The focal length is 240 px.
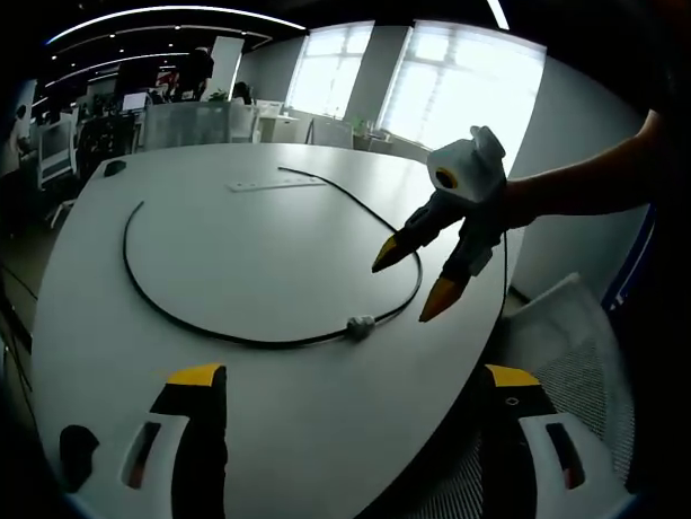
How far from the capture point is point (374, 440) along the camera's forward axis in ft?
0.553

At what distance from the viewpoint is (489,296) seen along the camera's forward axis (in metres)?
0.422

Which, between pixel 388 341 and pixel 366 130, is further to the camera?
pixel 366 130

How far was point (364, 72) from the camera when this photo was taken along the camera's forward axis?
2.717 m

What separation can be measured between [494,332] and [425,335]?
0.174 metres

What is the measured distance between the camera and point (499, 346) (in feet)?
1.117

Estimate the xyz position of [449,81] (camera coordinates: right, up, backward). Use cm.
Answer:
(119.1, 209.3, -202.4)

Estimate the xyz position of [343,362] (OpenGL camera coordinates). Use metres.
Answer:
(-0.003, -0.108, -0.235)

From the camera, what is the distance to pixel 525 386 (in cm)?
6.9

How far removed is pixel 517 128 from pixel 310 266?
2587 mm

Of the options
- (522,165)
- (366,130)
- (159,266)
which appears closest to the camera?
(159,266)

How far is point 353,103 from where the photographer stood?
9.905ft

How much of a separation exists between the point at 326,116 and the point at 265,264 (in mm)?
3968

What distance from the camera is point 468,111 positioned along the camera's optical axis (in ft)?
6.564

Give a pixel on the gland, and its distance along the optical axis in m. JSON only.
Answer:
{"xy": [359, 326], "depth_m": 0.260}

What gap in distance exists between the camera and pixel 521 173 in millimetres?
1752

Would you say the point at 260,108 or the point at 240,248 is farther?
the point at 260,108

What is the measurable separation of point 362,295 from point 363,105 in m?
3.437
